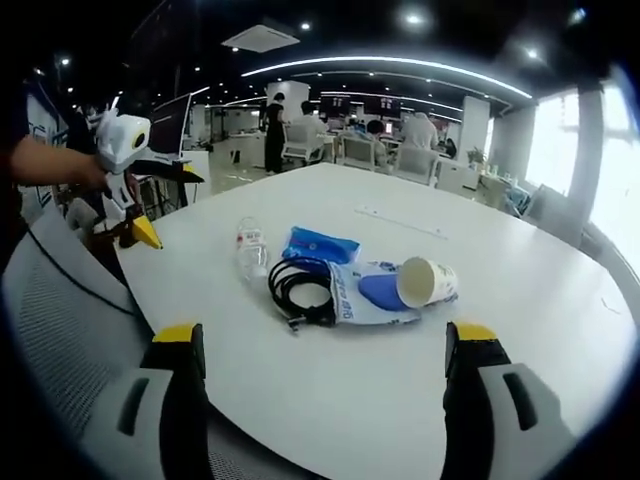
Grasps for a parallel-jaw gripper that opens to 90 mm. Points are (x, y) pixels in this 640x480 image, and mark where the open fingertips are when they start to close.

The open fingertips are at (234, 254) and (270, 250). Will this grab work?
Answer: Yes

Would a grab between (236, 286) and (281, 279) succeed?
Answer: No

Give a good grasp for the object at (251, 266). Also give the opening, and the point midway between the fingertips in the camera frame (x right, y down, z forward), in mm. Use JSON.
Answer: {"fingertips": [[232, 258], [271, 251]], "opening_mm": 71, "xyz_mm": [-124, 34, 351]}

